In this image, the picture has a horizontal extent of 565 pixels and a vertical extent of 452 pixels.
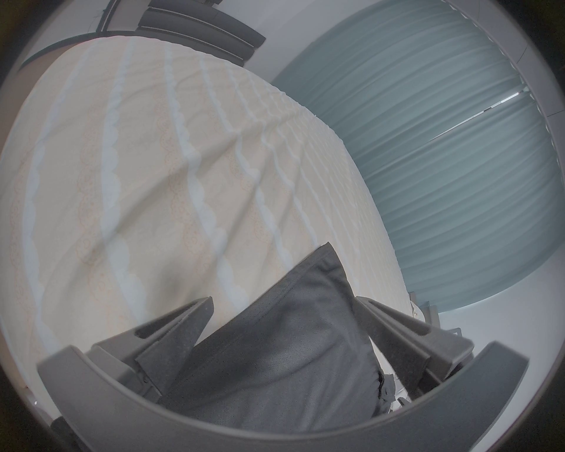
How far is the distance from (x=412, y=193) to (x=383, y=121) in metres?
0.686

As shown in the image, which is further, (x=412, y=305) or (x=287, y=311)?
(x=412, y=305)

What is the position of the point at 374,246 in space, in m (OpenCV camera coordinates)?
(0.351, 0.077, 0.520)

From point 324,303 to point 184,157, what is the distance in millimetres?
237

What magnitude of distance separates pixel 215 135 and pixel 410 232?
5.254 ft

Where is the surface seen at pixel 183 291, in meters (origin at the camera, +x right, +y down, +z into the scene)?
(-0.070, 0.047, 0.092)

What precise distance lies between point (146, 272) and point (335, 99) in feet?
6.037

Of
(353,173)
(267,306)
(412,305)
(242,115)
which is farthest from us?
(412,305)

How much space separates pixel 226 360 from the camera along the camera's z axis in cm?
8.8

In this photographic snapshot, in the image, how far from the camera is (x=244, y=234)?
14.7 centimetres

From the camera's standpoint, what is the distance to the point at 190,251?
0.348ft

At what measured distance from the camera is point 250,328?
11.3 cm

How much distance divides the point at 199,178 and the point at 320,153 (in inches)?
16.00

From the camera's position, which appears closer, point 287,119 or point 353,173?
point 287,119

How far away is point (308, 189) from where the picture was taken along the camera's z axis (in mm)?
284

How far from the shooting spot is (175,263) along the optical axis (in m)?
0.095

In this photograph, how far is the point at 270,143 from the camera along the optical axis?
0.248 metres

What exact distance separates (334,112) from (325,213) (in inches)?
60.35

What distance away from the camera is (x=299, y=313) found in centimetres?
15.5

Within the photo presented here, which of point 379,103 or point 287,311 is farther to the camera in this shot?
point 379,103

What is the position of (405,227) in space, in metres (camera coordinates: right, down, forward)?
(1.130, 0.021, 1.158)

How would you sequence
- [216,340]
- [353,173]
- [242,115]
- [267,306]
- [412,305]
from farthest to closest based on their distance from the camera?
1. [412,305]
2. [353,173]
3. [242,115]
4. [267,306]
5. [216,340]
